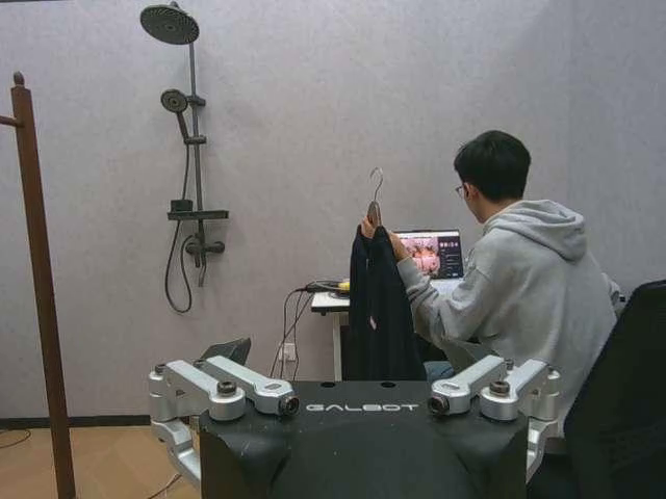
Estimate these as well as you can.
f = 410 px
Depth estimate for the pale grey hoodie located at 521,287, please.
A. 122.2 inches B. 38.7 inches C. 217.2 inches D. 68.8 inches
B. 38.7 inches
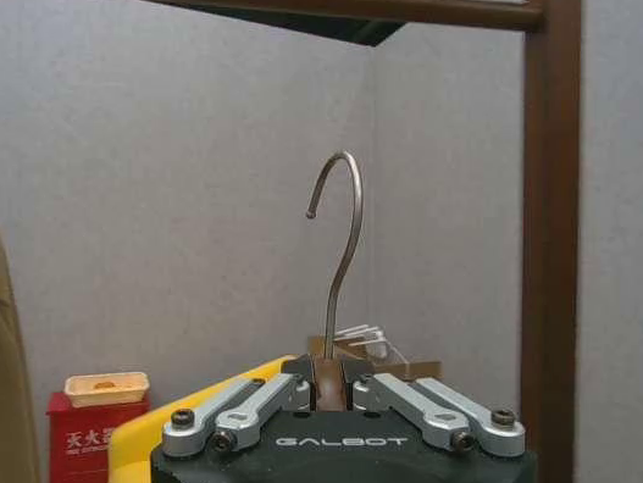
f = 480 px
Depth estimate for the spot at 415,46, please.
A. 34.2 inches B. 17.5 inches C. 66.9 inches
C. 66.9 inches
